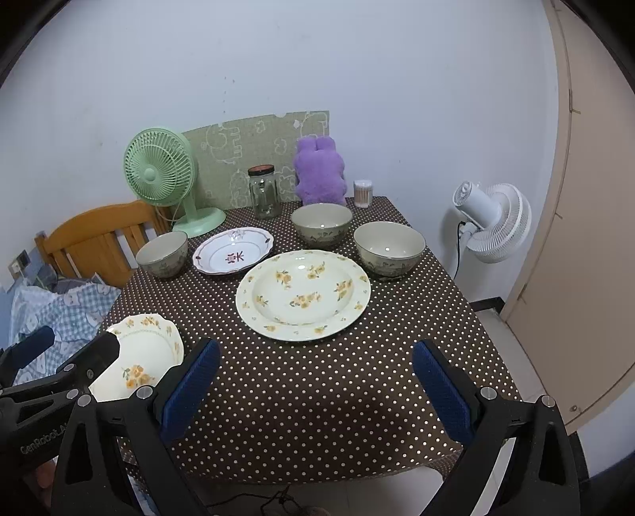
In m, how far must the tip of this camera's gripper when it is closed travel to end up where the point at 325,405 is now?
0.167

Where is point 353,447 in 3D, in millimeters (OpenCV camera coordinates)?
(40, 184, 206)

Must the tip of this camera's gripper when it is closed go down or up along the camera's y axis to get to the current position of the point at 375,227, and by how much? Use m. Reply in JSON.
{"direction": "up", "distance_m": 0.119}

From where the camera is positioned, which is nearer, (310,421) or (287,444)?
(287,444)

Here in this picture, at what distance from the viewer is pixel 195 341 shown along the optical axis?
1.078 feet

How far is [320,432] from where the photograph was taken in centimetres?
22.3

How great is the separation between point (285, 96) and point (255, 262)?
48.6 cm

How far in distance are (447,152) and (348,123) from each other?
35.2 cm

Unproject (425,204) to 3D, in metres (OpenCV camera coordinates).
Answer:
(0.387, -0.240, 0.782)

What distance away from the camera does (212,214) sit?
659 millimetres

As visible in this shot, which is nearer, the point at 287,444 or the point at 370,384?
the point at 287,444

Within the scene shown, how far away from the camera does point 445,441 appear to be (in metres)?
0.194

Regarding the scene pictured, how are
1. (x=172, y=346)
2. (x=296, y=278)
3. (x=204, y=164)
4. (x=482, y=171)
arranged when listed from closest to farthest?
(x=172, y=346) < (x=296, y=278) < (x=204, y=164) < (x=482, y=171)

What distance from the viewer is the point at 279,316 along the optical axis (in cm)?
35.2

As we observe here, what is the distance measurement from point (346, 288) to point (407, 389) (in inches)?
7.12

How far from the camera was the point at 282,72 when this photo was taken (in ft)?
1.647

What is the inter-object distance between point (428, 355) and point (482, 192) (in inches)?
28.45

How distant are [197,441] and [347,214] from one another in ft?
1.539

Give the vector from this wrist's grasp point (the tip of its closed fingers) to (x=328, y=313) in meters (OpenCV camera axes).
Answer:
(0.016, 0.023, 0.219)

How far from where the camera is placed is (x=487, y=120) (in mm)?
582

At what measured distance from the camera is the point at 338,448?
0.679ft

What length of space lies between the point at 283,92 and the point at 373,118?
268 millimetres

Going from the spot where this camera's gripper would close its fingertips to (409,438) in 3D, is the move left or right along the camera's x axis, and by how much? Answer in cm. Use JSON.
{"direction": "right", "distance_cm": 10.0}

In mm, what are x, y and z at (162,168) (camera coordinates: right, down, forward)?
(-349, -235, 441)

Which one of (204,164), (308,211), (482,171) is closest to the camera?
(308,211)

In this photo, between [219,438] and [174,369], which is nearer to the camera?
[174,369]

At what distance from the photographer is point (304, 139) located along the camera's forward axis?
620 millimetres
